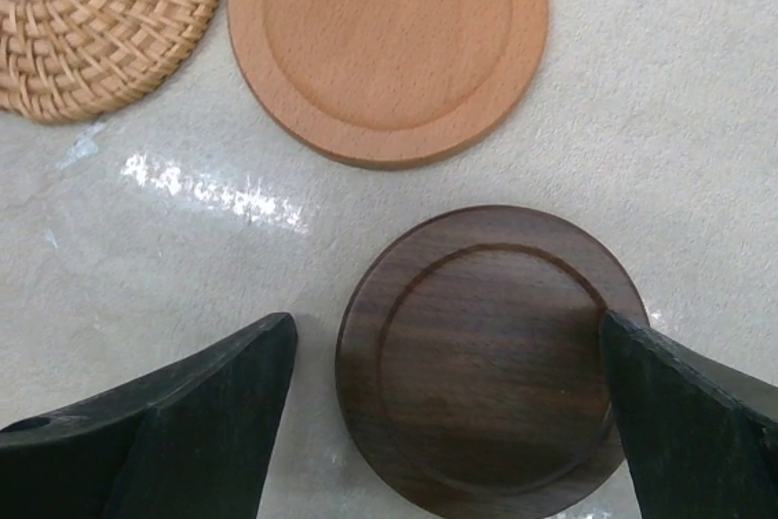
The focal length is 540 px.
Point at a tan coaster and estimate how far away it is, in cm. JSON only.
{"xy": [390, 37], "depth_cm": 15.2}
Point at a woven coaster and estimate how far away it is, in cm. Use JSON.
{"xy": [108, 3], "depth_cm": 15.0}
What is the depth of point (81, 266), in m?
0.153
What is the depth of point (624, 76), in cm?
16.1
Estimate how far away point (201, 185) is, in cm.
15.5
